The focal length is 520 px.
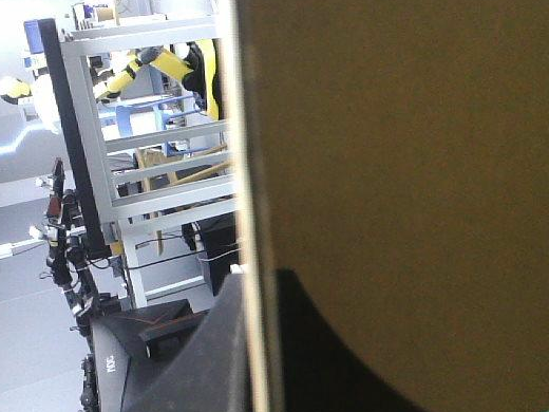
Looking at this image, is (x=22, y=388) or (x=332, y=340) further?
(x=22, y=388)

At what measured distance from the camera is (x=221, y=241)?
2.50 metres

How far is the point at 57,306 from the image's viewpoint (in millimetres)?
2986

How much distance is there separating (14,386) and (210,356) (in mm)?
2847

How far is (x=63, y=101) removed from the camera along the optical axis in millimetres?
1102

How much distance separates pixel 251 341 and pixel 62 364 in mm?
2845

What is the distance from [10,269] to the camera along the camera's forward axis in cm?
328.4

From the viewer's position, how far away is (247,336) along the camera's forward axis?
9.0cm

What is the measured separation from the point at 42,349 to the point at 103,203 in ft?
6.05

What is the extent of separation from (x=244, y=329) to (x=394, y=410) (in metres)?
0.03

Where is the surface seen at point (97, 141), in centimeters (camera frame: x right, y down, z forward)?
(-39.8, -14.6, 115.8)

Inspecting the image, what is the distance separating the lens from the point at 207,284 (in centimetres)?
262.8

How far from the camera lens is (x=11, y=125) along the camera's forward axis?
3.58 metres

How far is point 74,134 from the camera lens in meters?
1.13

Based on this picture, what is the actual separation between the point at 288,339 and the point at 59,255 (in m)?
1.38

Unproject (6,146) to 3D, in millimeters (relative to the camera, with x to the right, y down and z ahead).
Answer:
(-1878, -420, 3616)

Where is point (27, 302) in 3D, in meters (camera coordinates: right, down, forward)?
(-1.416, 0.553, 3.023)

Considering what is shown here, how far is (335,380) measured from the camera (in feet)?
0.25

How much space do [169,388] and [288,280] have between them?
0.136 ft
